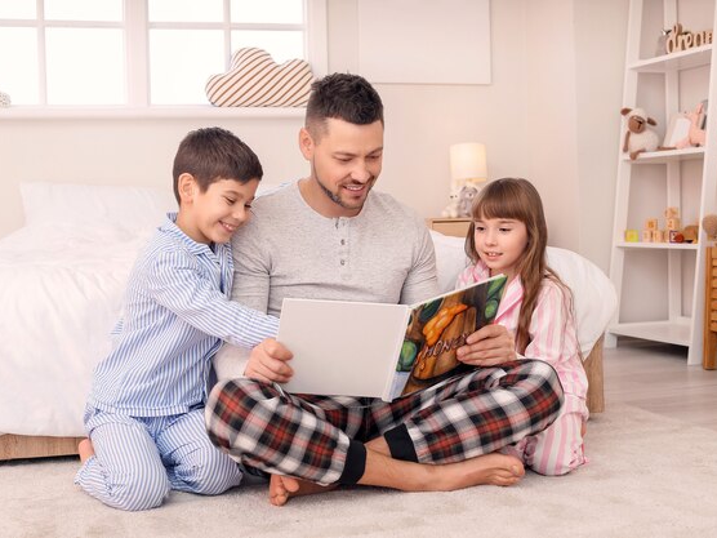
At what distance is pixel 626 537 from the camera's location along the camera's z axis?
1.60 m

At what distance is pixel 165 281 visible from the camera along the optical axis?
1.85 meters

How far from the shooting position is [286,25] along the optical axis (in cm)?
466

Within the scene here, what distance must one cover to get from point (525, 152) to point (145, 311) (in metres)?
3.26

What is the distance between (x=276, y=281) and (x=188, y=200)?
244 mm

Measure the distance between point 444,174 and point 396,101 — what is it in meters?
0.44

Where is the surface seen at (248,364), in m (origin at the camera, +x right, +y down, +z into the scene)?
(-0.20, 0.17, 1.73)

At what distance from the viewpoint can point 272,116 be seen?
4.45 metres

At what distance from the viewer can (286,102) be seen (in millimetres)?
4467

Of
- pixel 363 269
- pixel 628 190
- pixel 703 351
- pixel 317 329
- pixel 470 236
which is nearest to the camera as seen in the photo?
pixel 317 329

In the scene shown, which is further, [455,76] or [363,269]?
[455,76]

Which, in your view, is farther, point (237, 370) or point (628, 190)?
point (628, 190)

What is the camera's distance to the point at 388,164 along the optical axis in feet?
15.3

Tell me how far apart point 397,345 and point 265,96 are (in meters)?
2.97

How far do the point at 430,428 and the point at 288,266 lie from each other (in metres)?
0.43

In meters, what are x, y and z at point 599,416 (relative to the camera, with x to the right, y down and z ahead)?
(0.67, 0.41, 2.65)

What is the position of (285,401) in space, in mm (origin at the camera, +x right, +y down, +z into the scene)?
(-132, 241, 1716)

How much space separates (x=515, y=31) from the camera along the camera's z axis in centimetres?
482

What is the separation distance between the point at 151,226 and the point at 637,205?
223cm

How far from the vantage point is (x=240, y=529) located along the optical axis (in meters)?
1.68

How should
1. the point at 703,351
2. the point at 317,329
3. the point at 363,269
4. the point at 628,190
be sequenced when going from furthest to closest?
the point at 628,190
the point at 703,351
the point at 363,269
the point at 317,329

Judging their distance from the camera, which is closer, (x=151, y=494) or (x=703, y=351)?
(x=151, y=494)

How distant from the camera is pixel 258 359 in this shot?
168 centimetres
